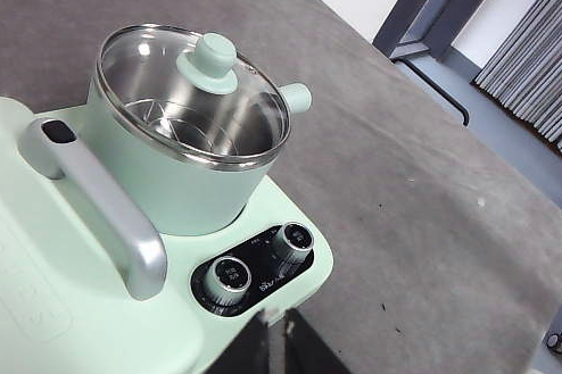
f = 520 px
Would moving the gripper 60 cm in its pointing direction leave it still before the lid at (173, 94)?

no

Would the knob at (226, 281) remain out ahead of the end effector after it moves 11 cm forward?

yes

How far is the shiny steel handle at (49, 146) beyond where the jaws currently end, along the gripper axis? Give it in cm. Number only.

21.8

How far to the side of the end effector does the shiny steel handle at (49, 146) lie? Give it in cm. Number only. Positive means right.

-14.6

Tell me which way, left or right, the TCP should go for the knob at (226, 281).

left

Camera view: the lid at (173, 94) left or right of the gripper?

left

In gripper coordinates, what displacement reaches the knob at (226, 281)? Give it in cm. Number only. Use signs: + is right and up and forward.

-3.8, -11.7, 23.3

